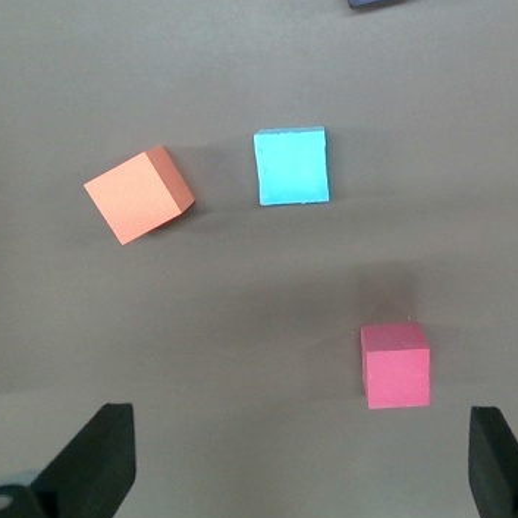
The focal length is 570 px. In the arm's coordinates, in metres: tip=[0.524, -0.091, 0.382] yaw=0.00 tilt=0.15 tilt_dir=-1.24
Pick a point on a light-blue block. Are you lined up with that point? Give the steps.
Light-blue block: at (288, 154)
Where the gripper would land: (308, 189)
Error right in the picture ≈ -0.016 m
Error up in the picture ≈ 0.029 m
Picture right, in the arm's axes = (cos(yaw), sin(yaw)) = (cos(0.00), sin(0.00)) = (1.000, 0.000)
Picture up, in the arm's axes = (-sin(yaw), cos(yaw)) = (0.000, 1.000)
Move = error right * picture right + error up * picture up = -0.016 * (1.000, 0.000) + 0.029 * (0.000, 1.000) = (-0.016, 0.029) m
Target = tip + move = (0.524, -0.091) + (-0.016, 0.029) = (0.508, -0.062) m
Length of the move = sqrt((-0.016)^2 + 0.029^2) = 0.033 m
Lined up (within 0.02 m)? 0.033 >= 0.02, so no
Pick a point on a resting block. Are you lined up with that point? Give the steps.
Resting block: at (141, 194)
Where the gripper would land: (308, 189)
Error right in the picture ≈ -0.138 m
Error up in the picture ≈ 0.001 m
Picture right, in the arm's axes = (cos(yaw), sin(yaw)) = (cos(0.00), sin(0.00)) = (1.000, 0.000)
Picture up, in the arm's axes = (-sin(yaw), cos(yaw)) = (0.000, 1.000)
Move = error right * picture right + error up * picture up = -0.138 * (1.000, 0.000) + 0.001 * (0.000, 1.000) = (-0.138, 0.001) m
Target = tip + move = (0.524, -0.091) + (-0.138, 0.001) = (0.386, -0.090) m
Length of the move = sqrt((-0.138)^2 + 0.001^2) = 0.138 m
Lined up (within 0.02 m)? 0.138 >= 0.02, so no
